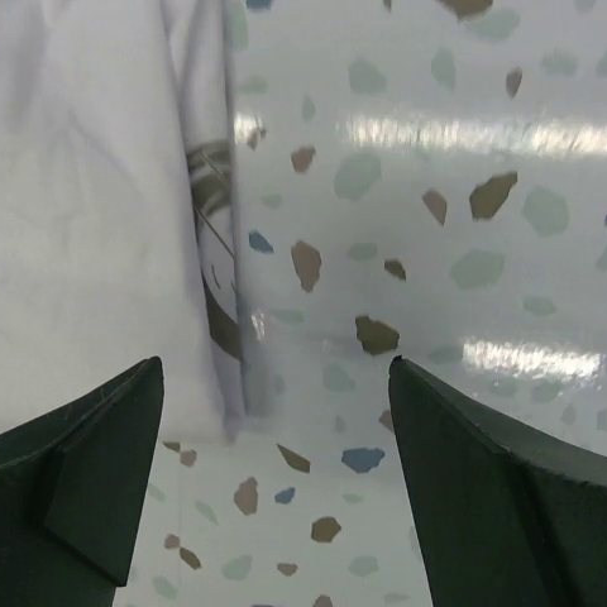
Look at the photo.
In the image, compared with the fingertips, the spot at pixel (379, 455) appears lower.
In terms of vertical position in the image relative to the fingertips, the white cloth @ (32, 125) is further up.
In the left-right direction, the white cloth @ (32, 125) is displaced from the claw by 9.8 cm left.
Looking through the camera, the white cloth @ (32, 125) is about 19.8 cm away.
